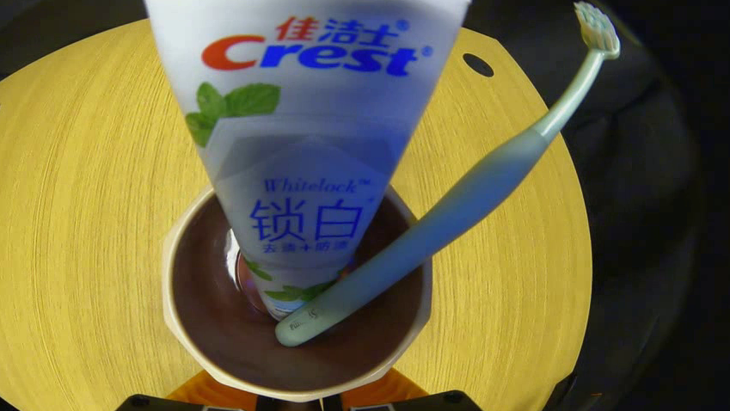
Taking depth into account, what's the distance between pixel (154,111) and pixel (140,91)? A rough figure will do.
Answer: That's roughly 3 inches.
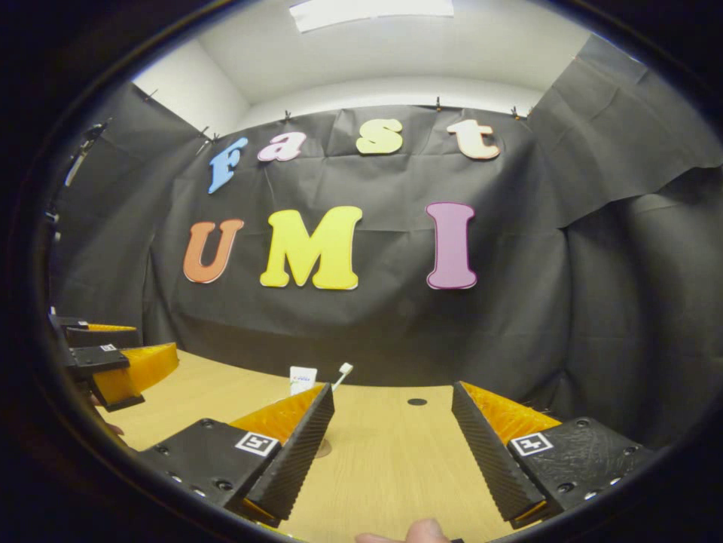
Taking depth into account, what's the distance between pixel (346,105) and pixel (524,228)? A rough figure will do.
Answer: That's roughly 50 inches.
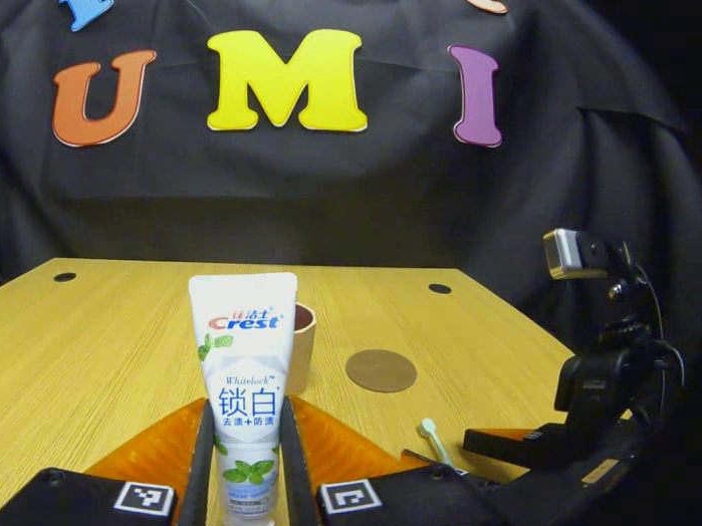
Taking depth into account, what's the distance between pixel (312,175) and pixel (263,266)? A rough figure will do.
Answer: That's roughly 10 inches.
